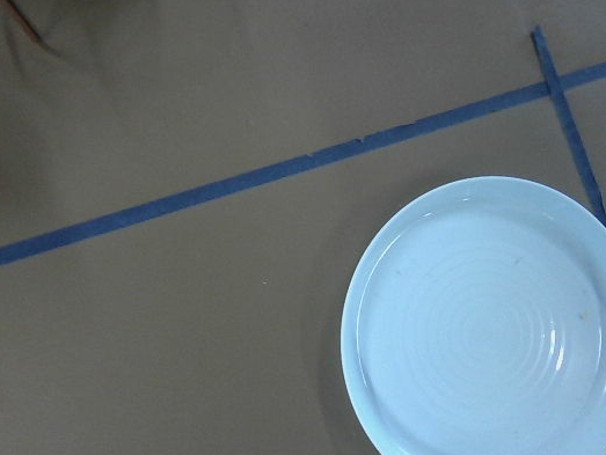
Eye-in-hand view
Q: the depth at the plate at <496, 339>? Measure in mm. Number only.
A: 306
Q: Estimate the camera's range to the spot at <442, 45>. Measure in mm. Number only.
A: 306
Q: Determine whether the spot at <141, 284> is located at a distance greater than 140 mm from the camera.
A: yes
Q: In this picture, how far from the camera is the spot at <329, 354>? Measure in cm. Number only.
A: 28.7
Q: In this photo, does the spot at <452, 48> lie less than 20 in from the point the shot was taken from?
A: yes
